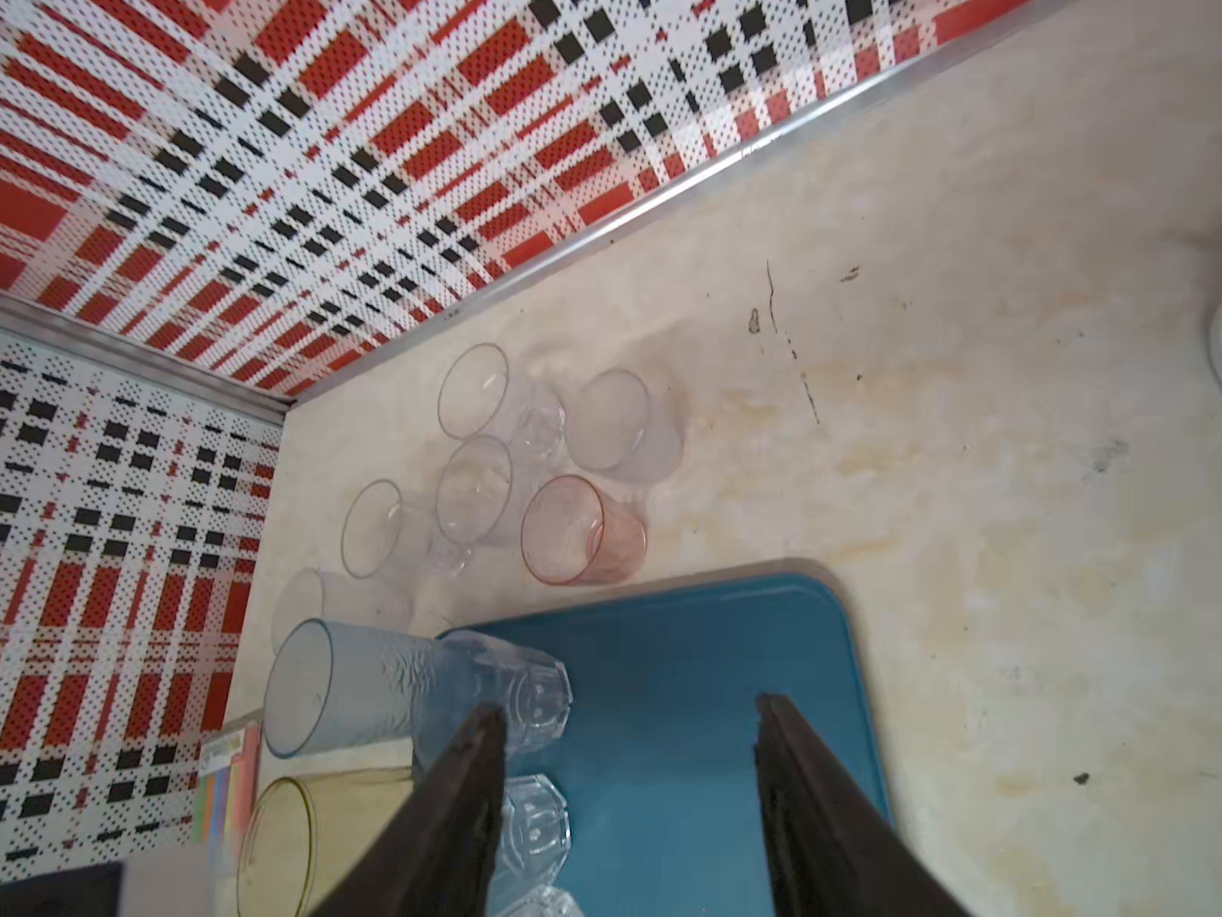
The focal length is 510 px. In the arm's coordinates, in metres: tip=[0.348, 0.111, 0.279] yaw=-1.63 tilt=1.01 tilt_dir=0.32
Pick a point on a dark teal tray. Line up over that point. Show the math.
Dark teal tray: pixel (674, 657)
Spot straight below the gripper: (856, 722)
Error right in the image ≈ -0.114 m
Error up in the image ≈ 0.037 m
Image right, in the arm's axes = (cos(yaw), sin(yaw)) = (cos(-1.63), sin(-1.63)) = (-0.059, -0.998)
Image up, in the arm's axes = (-sin(yaw), cos(yaw)) = (0.998, -0.059)
Move = error right × image right + error up × image up = -0.114 × (-0.059, -0.998) + 0.037 × (0.998, -0.059) = (0.044, 0.112) m
Target = tip + move = (0.348, 0.111) + (0.044, 0.112) = (0.392, 0.223) m
Length of the move = √(0.044² + 0.112²) = 0.120 m
Already lined up (within 0.02 m)? 0.120 ≥ 0.02, so no
